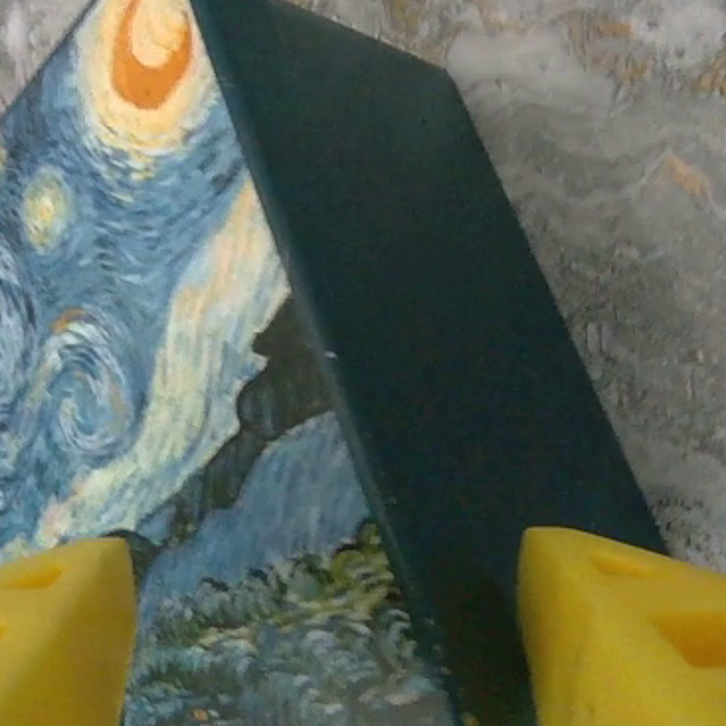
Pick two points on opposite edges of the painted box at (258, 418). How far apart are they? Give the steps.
True size ≈ 12.0 cm
Endpoints: (141, 629), (448, 78)
Size in pixels = √((448 - 141)² + (629 - 78)²) = 631 px
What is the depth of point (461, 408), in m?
0.109
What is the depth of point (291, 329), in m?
0.098
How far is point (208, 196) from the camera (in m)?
0.108
